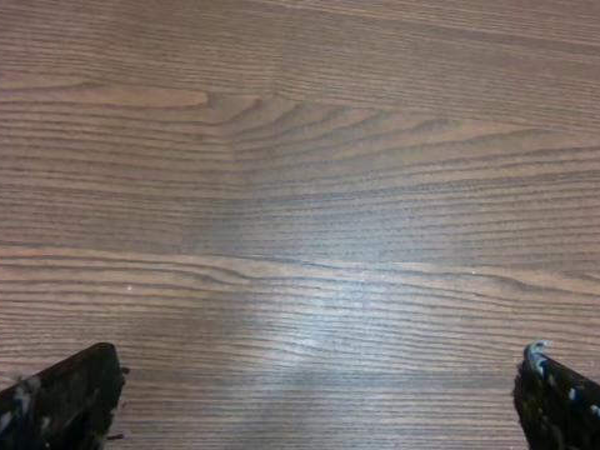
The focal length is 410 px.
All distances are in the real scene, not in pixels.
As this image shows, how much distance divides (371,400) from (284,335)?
0.227ft

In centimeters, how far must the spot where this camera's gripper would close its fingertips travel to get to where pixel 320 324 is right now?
17.4

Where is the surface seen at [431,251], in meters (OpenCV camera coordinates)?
(0.095, 0.019, 0.286)

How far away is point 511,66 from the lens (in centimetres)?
34.0

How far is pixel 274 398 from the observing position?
25.1 cm

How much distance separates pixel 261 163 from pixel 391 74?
13.2cm

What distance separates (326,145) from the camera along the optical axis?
11.91 inches

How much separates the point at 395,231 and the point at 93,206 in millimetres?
206

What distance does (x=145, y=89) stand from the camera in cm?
30.3

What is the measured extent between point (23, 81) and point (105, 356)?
0.938ft

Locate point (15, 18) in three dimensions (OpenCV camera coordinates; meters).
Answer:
(-0.209, -0.153, 0.310)

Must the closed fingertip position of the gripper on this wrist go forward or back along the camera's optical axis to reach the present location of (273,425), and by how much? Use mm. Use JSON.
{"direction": "forward", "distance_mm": 152}

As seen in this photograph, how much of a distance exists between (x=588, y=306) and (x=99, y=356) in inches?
12.72

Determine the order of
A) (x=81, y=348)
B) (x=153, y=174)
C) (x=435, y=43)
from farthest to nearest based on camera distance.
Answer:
(x=435, y=43) > (x=153, y=174) > (x=81, y=348)

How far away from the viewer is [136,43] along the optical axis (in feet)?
1.027

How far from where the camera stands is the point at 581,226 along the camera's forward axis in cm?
30.2

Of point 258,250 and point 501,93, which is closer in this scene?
point 258,250

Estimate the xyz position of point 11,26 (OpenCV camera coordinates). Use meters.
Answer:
(-0.210, -0.145, 0.308)

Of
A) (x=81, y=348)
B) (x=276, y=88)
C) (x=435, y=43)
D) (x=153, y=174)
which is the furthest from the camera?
(x=435, y=43)

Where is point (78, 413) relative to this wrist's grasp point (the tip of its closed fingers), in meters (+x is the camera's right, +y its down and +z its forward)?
(-0.049, 0.004, -0.012)

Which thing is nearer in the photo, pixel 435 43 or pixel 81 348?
pixel 81 348

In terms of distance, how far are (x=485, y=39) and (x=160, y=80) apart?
27.5 cm

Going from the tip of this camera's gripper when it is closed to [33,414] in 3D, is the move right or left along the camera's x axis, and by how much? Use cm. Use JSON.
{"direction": "left", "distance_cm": 5.0}

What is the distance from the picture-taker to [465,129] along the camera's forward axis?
318 mm

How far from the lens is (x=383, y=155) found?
30.5 centimetres

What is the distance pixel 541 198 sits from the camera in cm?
30.6

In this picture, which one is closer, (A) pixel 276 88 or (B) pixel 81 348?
(B) pixel 81 348
